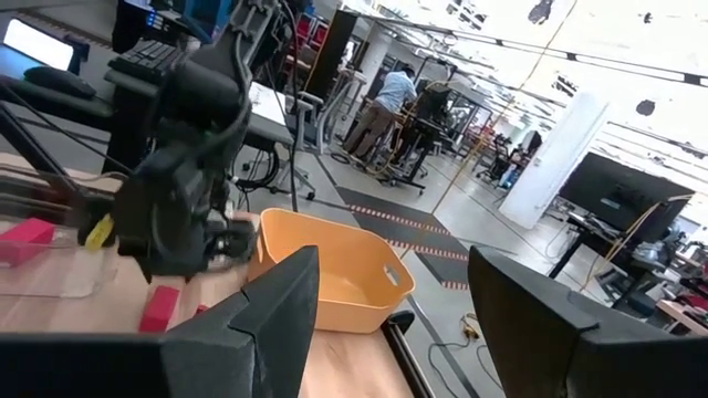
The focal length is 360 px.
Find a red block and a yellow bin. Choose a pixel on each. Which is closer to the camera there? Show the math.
Red block: pixel (25, 241), depth ≈ 46.4 cm
Yellow bin: pixel (367, 283), depth ≈ 74.5 cm
Compare the depths: 46.4 < 74.5
Closer: red block
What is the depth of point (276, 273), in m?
0.084
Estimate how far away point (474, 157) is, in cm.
591.7
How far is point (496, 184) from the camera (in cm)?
579.8
